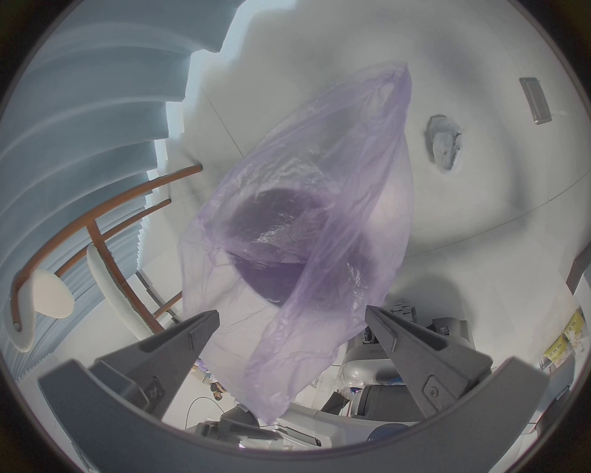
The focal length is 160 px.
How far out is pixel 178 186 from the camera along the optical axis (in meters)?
0.58

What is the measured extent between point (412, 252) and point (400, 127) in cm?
29.4

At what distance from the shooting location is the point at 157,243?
3.284 feet

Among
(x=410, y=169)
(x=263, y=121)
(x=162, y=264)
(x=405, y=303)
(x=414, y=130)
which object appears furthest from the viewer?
(x=162, y=264)

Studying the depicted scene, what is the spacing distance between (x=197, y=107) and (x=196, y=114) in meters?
0.02

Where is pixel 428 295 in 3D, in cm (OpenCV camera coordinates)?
(41.2, 18.0, 38.5)

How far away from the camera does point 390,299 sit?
0.45 metres

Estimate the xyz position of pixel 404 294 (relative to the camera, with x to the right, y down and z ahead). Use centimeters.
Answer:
(34.0, 17.8, 41.8)

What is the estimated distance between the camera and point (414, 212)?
30.7 centimetres

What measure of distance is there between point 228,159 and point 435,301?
780 millimetres

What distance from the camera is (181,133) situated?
430mm

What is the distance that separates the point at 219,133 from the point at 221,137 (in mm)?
14

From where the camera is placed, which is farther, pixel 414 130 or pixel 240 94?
pixel 240 94

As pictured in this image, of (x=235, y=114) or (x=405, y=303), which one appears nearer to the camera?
(x=235, y=114)

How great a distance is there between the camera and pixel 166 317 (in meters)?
2.47

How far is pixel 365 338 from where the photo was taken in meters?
0.42

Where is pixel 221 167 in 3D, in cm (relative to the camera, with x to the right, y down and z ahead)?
(-22.9, -21.7, 44.6)

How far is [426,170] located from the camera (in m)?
0.26

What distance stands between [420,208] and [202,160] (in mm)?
648

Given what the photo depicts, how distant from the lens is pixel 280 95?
11.24 inches

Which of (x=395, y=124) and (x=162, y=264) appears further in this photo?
(x=162, y=264)

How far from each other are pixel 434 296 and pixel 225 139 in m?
0.79

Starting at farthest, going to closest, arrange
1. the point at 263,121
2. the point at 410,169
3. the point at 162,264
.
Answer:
the point at 162,264, the point at 263,121, the point at 410,169
